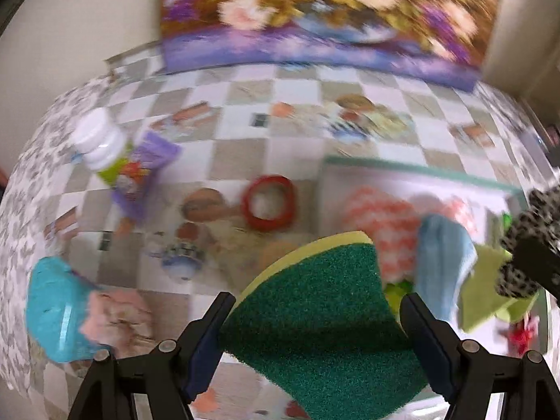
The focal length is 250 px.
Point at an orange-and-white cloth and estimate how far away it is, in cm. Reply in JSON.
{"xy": [378, 215], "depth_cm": 20.2}
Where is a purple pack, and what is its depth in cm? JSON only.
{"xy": [142, 177], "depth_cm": 20.7}
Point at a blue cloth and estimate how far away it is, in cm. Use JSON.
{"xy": [443, 259], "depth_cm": 17.9}
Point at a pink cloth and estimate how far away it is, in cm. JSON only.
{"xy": [120, 319], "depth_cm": 15.6}
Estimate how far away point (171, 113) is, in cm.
28.7
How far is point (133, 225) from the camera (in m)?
0.22
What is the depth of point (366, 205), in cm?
20.4
